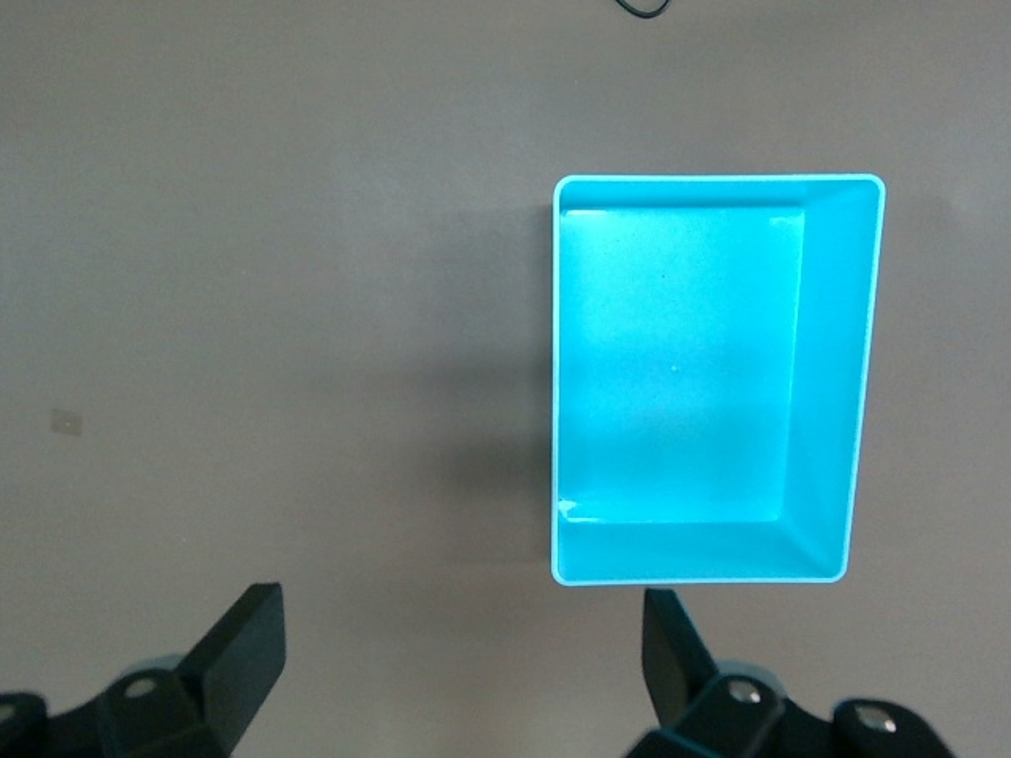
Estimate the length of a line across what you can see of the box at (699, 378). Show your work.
Real size ≈ 25.4 cm
Edges: (554, 378), (866, 380)
Apparent size = sqrt((866 - 554)^2 + (380 - 378)^2) = 312 px
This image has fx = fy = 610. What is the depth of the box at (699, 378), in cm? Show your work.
Distance from the camera = focal length * real size / apparent size = 610 * 25.4 / 312 = 49.7 cm
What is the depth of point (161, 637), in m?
0.611
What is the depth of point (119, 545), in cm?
59.4
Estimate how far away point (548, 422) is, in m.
0.572
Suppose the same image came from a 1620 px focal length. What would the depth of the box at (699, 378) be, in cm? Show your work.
Distance from the camera = focal length * real size / apparent size = 1620 * 25.4 / 312 = 131.9 cm
